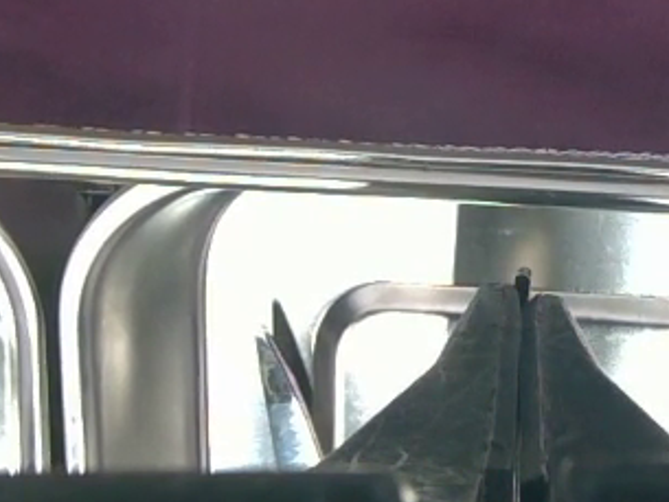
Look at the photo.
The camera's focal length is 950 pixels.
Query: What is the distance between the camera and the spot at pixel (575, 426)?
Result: 88 millimetres or so.
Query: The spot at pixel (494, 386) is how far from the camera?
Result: I'd estimate 101 millimetres.
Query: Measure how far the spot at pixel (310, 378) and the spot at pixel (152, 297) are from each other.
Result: ~40 millimetres
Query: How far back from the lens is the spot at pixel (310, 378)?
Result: Around 212 millimetres.
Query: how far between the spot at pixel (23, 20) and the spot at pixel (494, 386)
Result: Roughly 154 millimetres in a straight line.
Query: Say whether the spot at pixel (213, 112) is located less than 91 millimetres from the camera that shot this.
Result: Nope
